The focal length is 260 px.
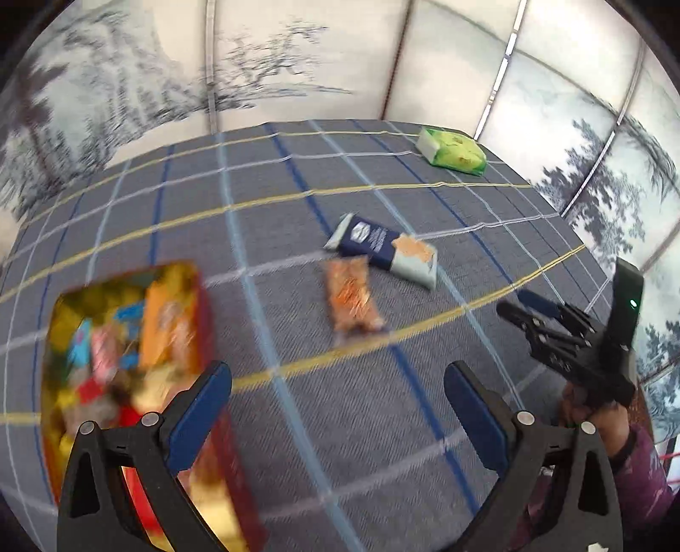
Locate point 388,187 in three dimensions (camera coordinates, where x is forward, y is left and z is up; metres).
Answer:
(0.377, -0.077, 0.155)

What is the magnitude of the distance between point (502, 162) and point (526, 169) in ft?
1.197

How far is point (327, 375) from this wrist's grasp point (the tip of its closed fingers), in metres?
0.085

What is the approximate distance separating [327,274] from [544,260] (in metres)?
0.385

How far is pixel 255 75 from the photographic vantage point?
457 millimetres

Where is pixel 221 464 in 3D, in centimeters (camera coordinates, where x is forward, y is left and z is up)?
(11.7, 6.8, -10.3)

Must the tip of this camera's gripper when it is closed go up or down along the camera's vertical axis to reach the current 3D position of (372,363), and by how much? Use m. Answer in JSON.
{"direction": "down", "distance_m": 0.030}

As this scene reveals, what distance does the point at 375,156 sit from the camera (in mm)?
439

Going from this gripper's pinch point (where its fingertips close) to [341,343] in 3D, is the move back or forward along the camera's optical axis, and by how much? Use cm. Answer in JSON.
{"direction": "forward", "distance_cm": 9.5}

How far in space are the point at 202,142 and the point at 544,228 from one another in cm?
73.0

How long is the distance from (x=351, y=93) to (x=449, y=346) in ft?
2.302

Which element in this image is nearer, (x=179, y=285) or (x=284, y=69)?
(x=179, y=285)

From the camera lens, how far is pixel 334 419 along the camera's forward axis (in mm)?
187

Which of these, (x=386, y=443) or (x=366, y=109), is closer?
(x=386, y=443)

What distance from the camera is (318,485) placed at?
0.507 ft

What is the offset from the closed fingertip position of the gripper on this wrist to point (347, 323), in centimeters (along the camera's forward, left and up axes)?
(9.0, -0.8, 0.6)

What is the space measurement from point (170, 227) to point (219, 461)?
0.278 meters

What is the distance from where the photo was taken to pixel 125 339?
0.556ft

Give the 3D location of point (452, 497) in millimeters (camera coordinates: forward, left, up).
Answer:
(152, -96, -176)

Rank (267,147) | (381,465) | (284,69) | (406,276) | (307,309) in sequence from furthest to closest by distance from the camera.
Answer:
(284,69)
(267,147)
(406,276)
(307,309)
(381,465)

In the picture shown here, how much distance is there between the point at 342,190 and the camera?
355 millimetres

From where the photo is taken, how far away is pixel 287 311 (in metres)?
0.235

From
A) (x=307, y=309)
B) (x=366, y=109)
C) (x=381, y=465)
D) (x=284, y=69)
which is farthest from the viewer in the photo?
(x=366, y=109)

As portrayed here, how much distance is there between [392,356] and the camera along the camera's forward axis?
0.224 metres

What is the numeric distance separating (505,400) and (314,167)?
409 millimetres

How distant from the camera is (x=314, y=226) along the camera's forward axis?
0.995 feet
